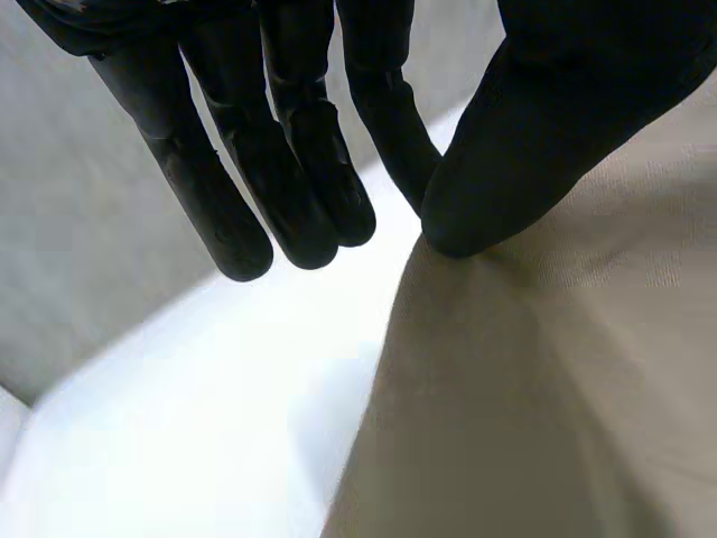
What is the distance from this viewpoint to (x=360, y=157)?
75.2cm

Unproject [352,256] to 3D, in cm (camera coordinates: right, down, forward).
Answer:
(-0.9, -2.0, 54.0)

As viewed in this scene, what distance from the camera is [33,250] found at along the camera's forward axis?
1.960 ft

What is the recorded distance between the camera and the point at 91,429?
50.9cm

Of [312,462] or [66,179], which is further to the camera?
[66,179]

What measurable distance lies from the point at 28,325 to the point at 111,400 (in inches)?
8.03

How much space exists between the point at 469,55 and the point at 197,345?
0.66 metres

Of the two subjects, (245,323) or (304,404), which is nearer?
(304,404)

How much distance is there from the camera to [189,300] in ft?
2.22

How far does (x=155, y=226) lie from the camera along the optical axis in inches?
25.71

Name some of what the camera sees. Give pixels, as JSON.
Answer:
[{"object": "tan cloth", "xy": [560, 382]}]

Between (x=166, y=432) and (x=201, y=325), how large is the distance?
17.9 cm

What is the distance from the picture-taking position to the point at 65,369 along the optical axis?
2.175ft

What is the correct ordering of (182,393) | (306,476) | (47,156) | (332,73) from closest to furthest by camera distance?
(306,476) < (182,393) < (47,156) < (332,73)

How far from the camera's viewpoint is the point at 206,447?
385mm

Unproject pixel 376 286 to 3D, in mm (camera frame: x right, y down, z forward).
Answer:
(18, 14, 462)

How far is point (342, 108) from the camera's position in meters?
0.71

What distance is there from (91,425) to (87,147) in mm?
359
